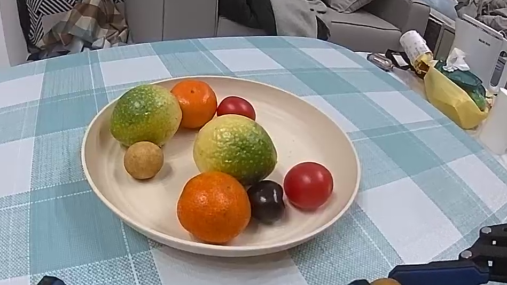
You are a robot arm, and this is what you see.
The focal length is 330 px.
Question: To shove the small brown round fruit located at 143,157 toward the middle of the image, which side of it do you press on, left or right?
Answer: left

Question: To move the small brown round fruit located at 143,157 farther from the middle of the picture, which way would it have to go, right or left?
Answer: left

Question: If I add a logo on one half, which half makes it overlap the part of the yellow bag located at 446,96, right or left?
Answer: right

